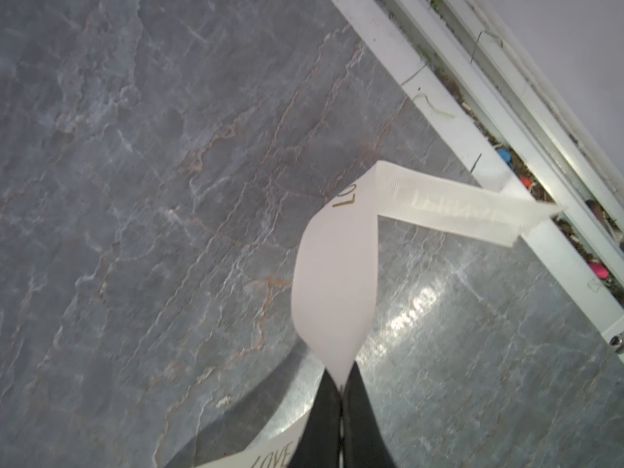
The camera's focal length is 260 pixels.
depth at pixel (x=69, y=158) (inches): 5.9
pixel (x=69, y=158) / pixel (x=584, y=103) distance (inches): 11.9
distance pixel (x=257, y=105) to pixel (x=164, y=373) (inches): 5.9
